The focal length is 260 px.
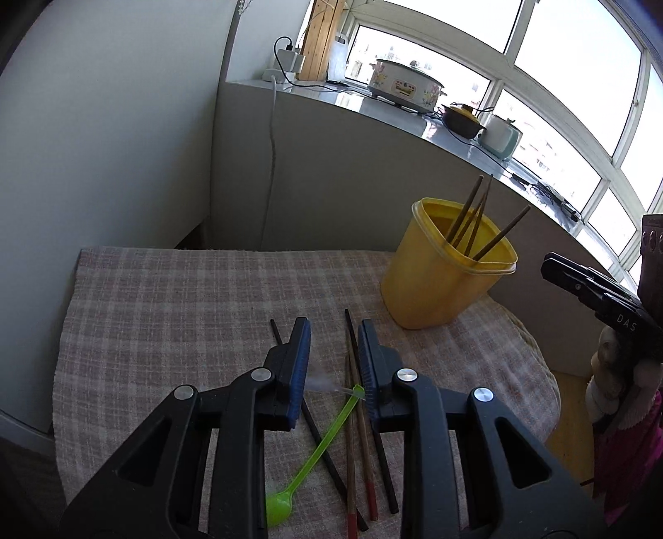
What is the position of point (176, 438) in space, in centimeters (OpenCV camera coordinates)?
(-4.1, 4.6, 4.5)

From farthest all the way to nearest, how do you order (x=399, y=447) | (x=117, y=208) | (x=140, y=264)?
(x=117, y=208) > (x=140, y=264) > (x=399, y=447)

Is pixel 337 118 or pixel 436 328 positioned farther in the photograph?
pixel 337 118

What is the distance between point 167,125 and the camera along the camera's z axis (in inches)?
12.04

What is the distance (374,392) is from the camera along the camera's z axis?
7.2cm

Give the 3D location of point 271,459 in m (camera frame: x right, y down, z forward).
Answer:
(-0.047, 0.154, 0.150)

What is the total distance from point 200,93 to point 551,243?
2.381 ft

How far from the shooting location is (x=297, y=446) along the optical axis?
0.541 feet

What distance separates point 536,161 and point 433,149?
104.9 centimetres

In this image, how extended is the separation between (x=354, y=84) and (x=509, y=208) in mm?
881

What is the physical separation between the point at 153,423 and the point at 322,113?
42.2 cm

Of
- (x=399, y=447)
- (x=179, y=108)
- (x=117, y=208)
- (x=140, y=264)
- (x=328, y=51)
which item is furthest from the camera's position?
(x=328, y=51)

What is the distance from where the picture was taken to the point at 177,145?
35.5 centimetres

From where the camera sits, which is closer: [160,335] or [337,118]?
[160,335]

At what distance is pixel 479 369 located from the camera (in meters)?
0.266

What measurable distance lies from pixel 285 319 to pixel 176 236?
1.220 ft

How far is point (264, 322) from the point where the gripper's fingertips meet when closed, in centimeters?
13.2

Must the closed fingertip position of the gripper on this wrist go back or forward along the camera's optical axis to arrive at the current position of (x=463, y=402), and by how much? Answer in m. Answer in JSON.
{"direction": "back", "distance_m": 0.065}

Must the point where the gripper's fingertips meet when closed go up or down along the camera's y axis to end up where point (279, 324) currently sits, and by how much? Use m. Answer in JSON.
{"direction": "down", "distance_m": 0.028}

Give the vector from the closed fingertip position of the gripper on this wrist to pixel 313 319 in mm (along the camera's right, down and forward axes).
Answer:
(-19, 26, 133)

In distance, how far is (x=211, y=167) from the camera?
463mm

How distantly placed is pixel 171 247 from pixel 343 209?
366 millimetres

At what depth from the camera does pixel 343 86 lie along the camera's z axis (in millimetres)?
751

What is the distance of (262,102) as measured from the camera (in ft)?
1.192

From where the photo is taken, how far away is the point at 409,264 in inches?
10.25

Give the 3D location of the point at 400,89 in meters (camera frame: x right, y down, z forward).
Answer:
(0.219, -0.548, 0.661)
